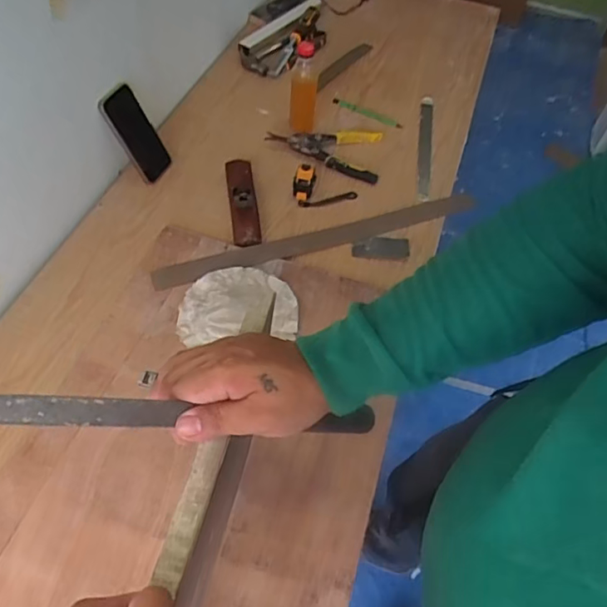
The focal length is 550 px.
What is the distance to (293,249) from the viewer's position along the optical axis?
940 mm

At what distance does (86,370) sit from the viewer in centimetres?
78.9

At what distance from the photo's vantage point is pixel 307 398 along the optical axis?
1.241ft

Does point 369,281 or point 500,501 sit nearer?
point 500,501

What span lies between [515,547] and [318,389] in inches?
6.24

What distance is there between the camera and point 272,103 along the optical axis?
48.00 inches

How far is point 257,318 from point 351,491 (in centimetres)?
33.5

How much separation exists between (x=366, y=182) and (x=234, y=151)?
0.262 m

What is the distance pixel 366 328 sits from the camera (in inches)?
15.48

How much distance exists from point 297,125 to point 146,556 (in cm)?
90.8

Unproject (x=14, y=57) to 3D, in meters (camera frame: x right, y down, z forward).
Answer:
(-0.392, -0.334, 0.743)

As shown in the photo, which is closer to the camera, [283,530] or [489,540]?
[489,540]

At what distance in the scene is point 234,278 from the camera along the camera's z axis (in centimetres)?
88.7

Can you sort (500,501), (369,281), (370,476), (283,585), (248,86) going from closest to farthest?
(500,501), (283,585), (370,476), (369,281), (248,86)

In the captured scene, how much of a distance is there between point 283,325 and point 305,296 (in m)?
0.079

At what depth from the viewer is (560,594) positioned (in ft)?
0.812

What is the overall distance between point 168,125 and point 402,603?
1.156 m

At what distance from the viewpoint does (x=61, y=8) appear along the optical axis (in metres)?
0.781

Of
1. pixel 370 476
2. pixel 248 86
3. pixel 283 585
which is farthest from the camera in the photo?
pixel 248 86

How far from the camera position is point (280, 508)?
2.235 feet

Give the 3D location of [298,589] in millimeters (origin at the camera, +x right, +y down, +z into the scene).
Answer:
(-6, 333, 634)

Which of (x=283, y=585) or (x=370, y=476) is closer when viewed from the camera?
(x=283, y=585)

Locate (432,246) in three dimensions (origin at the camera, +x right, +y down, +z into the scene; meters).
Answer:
(0.231, -0.102, 0.979)
